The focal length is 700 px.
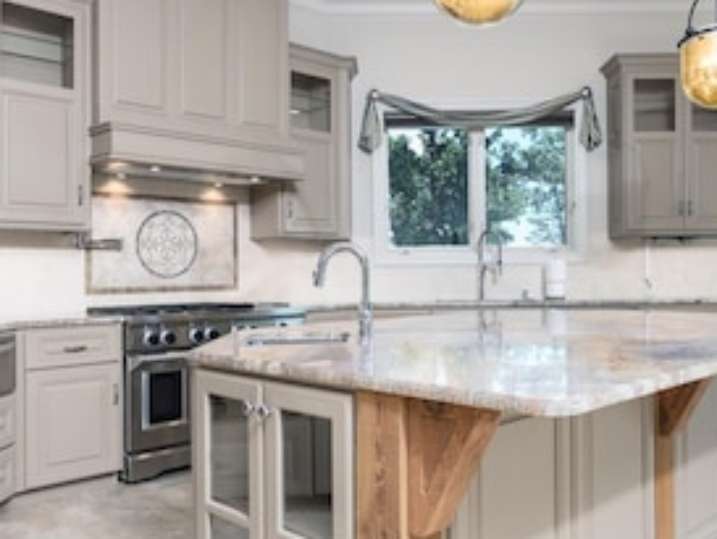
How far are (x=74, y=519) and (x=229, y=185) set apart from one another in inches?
84.0

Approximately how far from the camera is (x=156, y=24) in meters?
3.76

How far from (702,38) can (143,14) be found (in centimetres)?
270

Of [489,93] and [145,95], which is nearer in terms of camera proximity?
[145,95]

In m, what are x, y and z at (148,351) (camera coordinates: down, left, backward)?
(0.41, 1.02, -3.69)

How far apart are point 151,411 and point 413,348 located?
90.4 inches

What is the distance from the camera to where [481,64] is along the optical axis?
493cm

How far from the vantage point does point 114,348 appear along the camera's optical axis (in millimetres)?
3646

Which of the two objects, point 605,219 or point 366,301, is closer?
point 366,301

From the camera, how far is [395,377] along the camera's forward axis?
52.0 inches

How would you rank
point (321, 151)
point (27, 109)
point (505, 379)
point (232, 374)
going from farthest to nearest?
point (321, 151) > point (27, 109) > point (232, 374) > point (505, 379)

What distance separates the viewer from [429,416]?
53.7 inches

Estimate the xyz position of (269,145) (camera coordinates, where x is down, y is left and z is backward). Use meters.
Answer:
(-0.70, 0.47, -4.09)

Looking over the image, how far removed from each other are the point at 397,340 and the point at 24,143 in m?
2.46

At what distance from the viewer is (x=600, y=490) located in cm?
186

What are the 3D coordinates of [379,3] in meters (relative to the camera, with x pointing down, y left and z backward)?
(-1.88, -0.18, -4.98)

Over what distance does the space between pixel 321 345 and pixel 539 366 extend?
679mm

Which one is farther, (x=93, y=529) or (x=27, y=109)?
(x=27, y=109)

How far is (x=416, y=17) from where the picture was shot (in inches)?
196

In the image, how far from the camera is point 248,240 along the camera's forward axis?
470 centimetres

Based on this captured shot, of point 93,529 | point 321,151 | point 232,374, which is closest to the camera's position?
point 232,374

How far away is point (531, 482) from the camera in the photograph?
1.66m

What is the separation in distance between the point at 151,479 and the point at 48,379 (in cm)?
70
